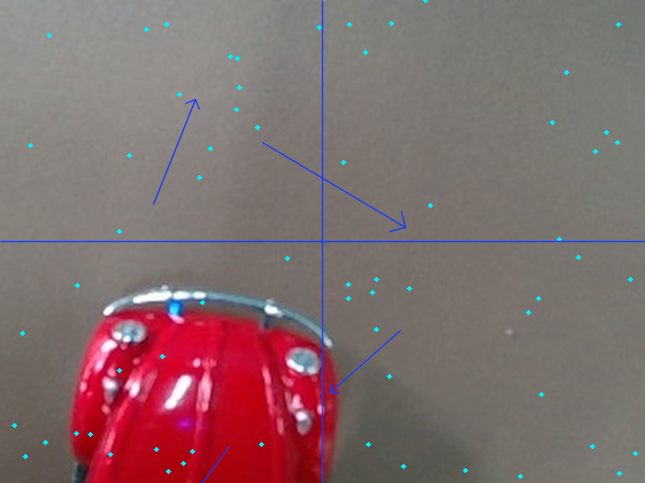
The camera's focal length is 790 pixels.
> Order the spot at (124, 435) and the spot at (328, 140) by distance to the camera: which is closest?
The spot at (124, 435), I think.
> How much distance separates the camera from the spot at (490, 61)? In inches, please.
The depth is 6.2 inches.
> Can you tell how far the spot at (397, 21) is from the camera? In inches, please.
Estimated at 6.1 inches.
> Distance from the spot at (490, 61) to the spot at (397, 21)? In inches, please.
Just about 0.8 inches.
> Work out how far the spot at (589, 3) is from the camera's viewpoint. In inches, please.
Estimated at 6.4 inches.
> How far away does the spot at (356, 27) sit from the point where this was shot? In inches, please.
6.1 inches.
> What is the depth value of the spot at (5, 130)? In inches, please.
Somewhere near 5.8 inches.
